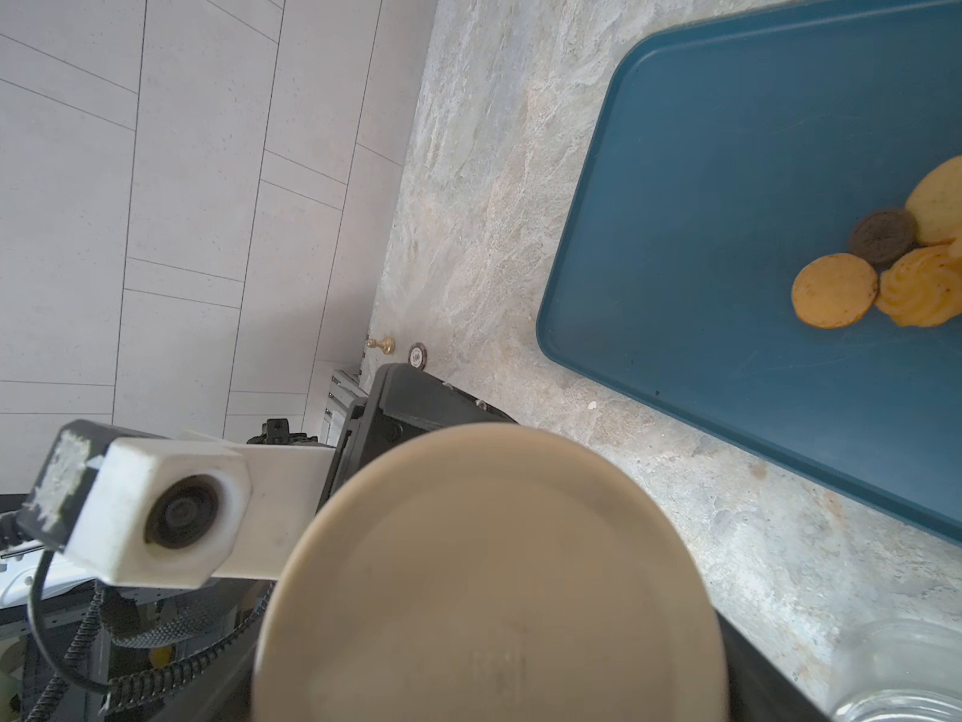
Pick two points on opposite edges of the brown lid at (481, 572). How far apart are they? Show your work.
Actual span ≈ 7.2 cm
Edges: (283, 572), (697, 572)
Apparent span = 697 - 283 = 414 px
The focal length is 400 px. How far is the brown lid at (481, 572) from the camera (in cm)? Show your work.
Distance from the camera = focal length × actual span / apparent span = 400 × 7.2 / 414 = 7.0 cm
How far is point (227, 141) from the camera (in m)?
0.529
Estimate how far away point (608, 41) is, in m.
0.382
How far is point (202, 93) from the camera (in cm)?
49.8
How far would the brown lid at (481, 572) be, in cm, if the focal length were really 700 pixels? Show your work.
Distance from the camera = focal length × actual span / apparent span = 700 × 7.2 / 414 = 12.2 cm
